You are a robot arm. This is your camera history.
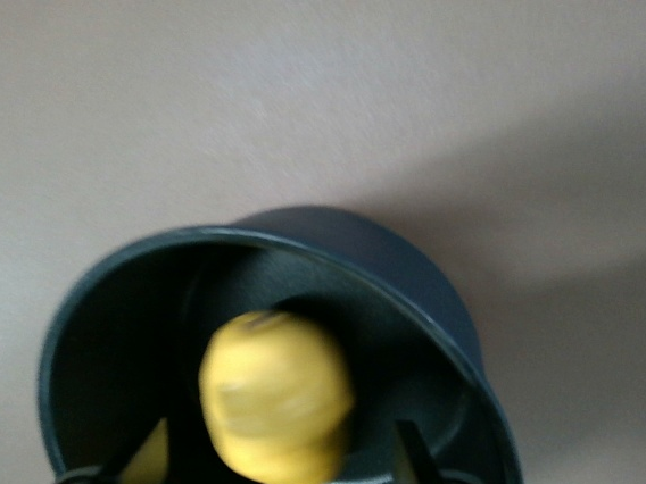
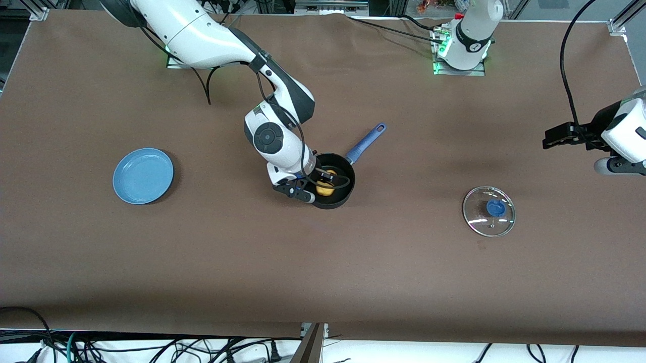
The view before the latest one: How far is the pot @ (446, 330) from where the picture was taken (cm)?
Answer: 11.5 cm.
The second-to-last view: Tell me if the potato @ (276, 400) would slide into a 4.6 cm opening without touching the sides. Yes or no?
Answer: No.
